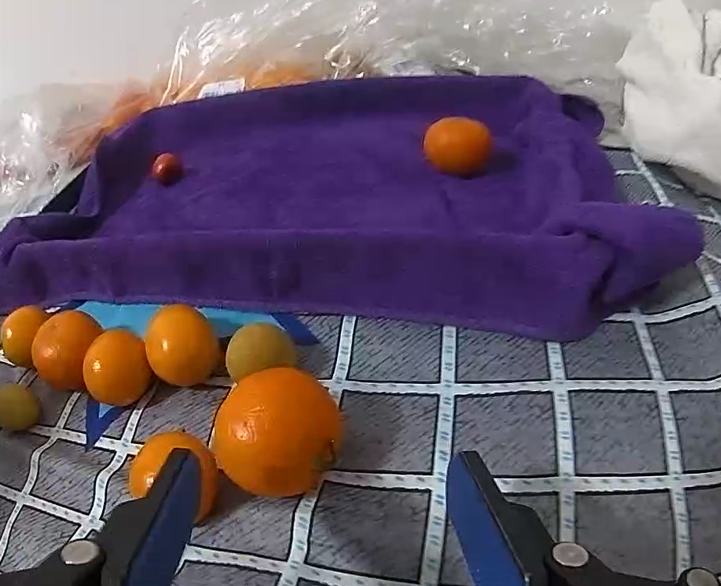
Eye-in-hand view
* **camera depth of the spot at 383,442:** 0.161 m
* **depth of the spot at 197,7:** 0.407 m
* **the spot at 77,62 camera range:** 0.492 m
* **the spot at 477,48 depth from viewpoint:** 0.371 m
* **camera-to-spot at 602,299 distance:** 0.177 m
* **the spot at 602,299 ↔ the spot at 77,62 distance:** 0.634 m
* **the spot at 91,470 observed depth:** 0.164 m
